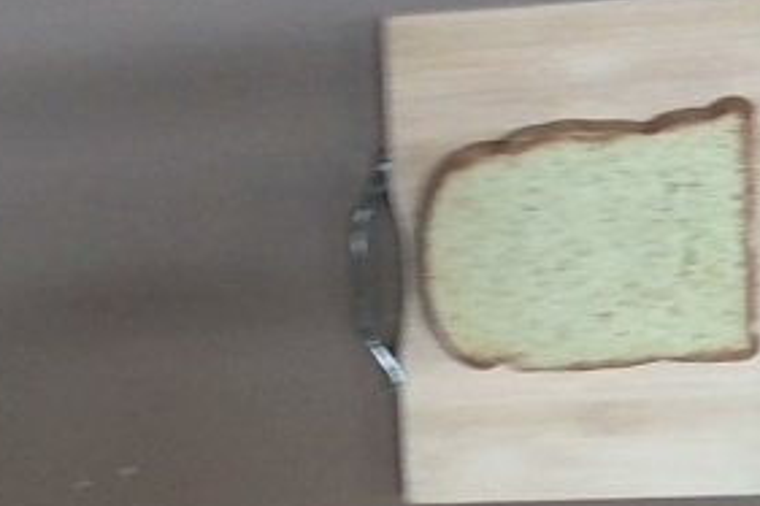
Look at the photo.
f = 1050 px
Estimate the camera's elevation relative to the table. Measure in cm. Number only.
46.9
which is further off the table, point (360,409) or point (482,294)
point (482,294)
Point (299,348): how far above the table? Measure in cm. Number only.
0.0
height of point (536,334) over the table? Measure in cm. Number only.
2.7
